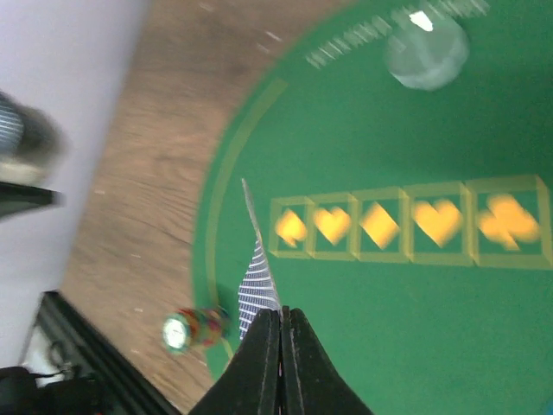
When point (233, 280) and point (484, 390) are compared by camera distance, the farther is point (233, 280).
Ranking point (344, 367) and point (507, 145) by depth, the farther comes out as point (344, 367).
Point (163, 215) is at a depth of 0.481 metres.
Between point (56, 370) and point (278, 243), the one that lies farther from the camera is point (56, 370).
Point (344, 367) and point (278, 243) are 0.129 metres apart.
